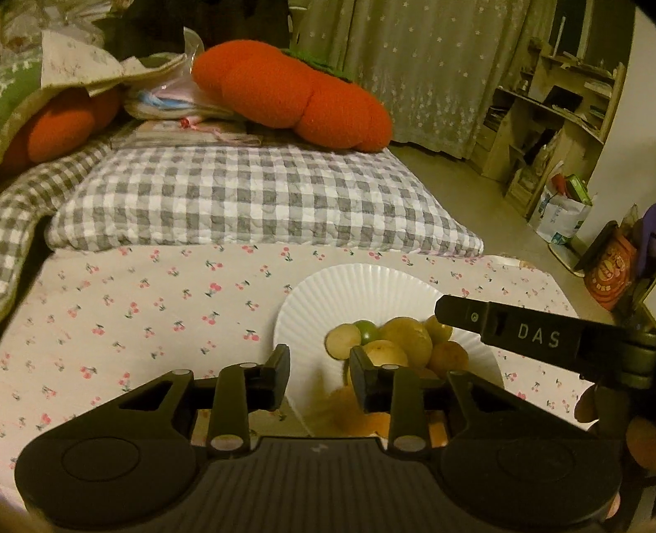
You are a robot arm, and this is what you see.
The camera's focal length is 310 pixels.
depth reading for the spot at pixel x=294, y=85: 37.1 cm
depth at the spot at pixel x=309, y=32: 144.5 cm
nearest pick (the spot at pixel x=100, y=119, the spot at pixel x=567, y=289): The spot at pixel x=100, y=119
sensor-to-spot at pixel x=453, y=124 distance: 191.1 cm
